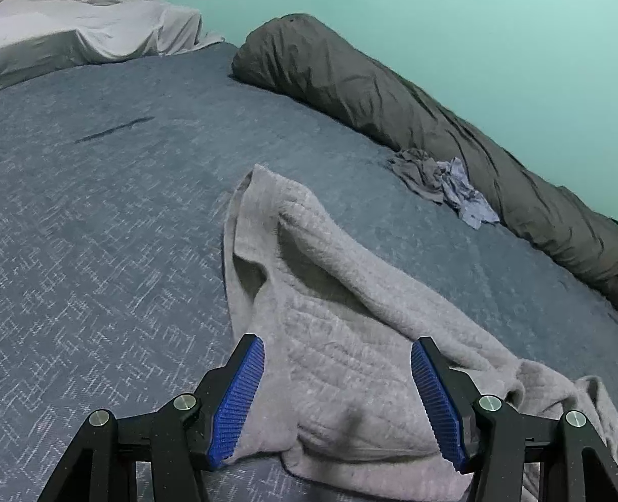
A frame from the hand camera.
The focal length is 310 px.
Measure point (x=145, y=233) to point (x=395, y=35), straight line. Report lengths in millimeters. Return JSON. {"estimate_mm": 1051}
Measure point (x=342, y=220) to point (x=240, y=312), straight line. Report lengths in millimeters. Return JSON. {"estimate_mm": 237}
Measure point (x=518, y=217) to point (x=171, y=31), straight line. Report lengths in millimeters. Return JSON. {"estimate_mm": 1237}
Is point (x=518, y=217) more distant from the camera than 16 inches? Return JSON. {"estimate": true}
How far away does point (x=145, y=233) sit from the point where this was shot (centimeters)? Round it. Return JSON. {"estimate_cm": 27}
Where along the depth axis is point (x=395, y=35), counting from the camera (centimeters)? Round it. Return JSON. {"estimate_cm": 87}
